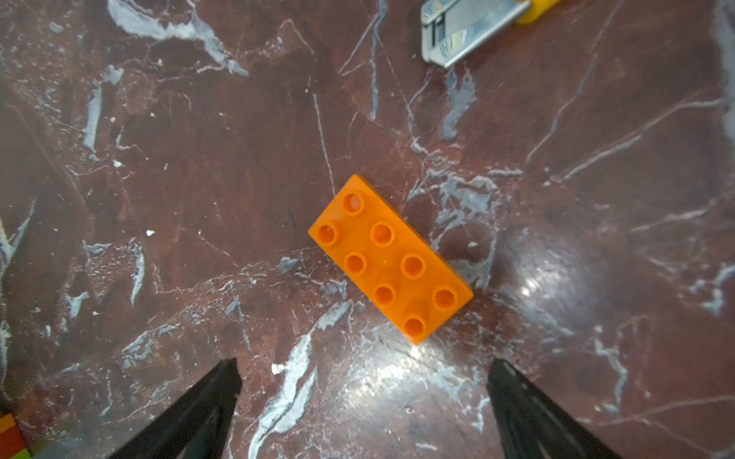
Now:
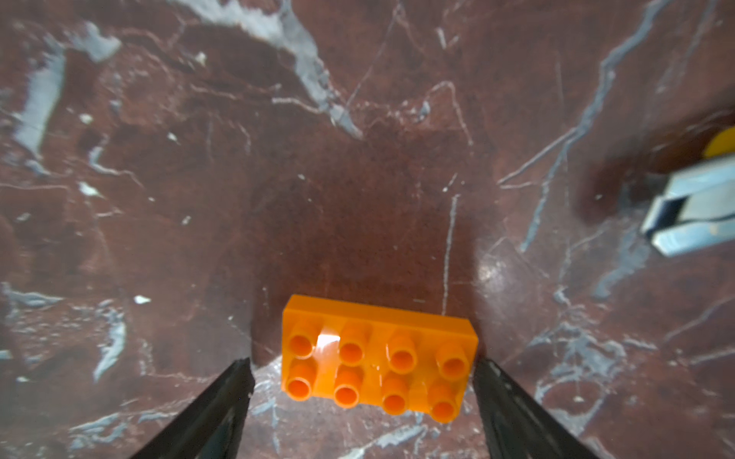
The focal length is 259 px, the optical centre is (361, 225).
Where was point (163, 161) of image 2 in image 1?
[150, 131]
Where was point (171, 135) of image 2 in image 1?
[152, 114]
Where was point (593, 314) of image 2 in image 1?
[450, 156]
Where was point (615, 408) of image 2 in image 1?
[512, 245]
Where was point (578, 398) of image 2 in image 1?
[472, 243]
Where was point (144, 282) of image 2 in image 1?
[150, 219]
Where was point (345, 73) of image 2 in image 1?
[230, 39]
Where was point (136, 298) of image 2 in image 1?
[147, 232]
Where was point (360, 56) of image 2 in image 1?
[236, 25]
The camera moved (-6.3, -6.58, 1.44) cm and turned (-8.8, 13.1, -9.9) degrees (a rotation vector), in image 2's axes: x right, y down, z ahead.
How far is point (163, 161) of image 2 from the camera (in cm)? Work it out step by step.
Same point in image 1: (150, 131)
Lens distortion: small
With the camera's turn undone = (150, 131) rotated by (8.8, -13.1, 9.9) degrees = (29, -8)
Parallax in y = -8 - 161 = -169 px
Pixels from centre = -8 - 225 = -233 px
Depth = (focal length * move down - pixels from centre * move ahead) / parallax = (259 * (-6.58) - (-233) * 1.44) / (-169) = (-1704.22 - (-335.52)) / (-169) = -1368.7 / (-169) = 8.1 cm
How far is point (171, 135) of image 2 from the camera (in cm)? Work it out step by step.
Same point in image 1: (152, 114)
Lens distortion: small
With the camera's turn undone = (152, 114) rotated by (8.8, -13.1, 9.9) degrees = (33, -33)
Parallax in y = -33 - 135 = -168 px
Pixels from centre = -33 - 225 = -258 px
Depth = (focal length * move down - pixels from centre * move ahead) / parallax = (259 * (-6.58) - (-258) * 1.44) / (-168) = (-1704.22 - (-371.52)) / (-168) = -1332.7 / (-168) = 7.9 cm
